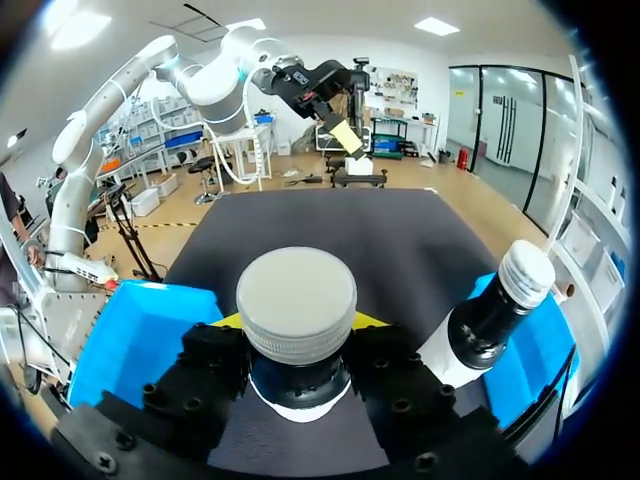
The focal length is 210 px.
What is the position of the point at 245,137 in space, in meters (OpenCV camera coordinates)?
(-0.597, -0.920, 1.800)

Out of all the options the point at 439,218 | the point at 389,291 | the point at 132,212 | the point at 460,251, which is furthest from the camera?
the point at 132,212

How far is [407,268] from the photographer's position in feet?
1.107

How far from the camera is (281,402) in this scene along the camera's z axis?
0.287 ft

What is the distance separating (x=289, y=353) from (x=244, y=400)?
18.3 cm

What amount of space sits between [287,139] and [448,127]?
145.27 inches

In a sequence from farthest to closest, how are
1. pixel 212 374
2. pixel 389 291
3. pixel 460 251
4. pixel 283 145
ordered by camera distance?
pixel 283 145, pixel 460 251, pixel 389 291, pixel 212 374

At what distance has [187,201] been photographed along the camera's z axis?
2.294 metres

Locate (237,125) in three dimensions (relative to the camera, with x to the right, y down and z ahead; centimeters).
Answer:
(-15.7, -24.1, 40.6)

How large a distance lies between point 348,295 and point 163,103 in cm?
483.2

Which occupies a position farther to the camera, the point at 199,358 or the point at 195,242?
the point at 195,242

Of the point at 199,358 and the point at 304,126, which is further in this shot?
the point at 304,126

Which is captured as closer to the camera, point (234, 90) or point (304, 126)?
point (234, 90)

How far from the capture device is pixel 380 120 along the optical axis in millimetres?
3384

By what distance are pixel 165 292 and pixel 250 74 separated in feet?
1.158

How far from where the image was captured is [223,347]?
7.5cm

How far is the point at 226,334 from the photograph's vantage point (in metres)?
0.085

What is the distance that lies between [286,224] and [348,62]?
167.08 inches

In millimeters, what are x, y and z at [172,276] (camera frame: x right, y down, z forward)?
(-249, 77, 325)

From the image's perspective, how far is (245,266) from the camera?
1.144 feet

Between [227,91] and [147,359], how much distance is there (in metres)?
0.446

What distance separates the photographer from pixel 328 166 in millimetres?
2800

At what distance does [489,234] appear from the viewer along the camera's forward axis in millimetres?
1614
